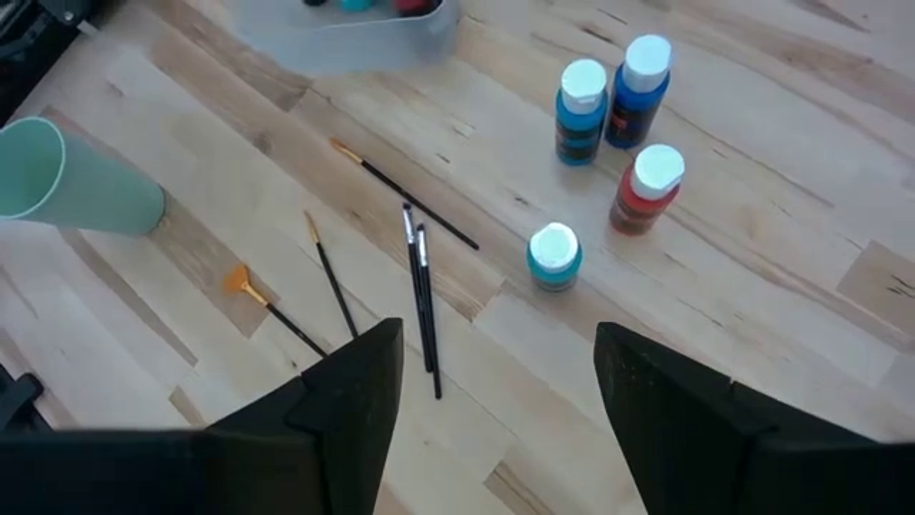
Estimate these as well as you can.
Is the gap between the fingertips and the red paint bottle at (649,185) smaller than 10 centimetres? Answer: No.
what's the forward distance to the cup at (67,186) from the fingertips along the gripper's pointing direction Answer: 25.1 centimetres.
Relative to the gripper, how far over to the left or right is the cup at (67,186)? Answer: 31.1 centimetres to the left.
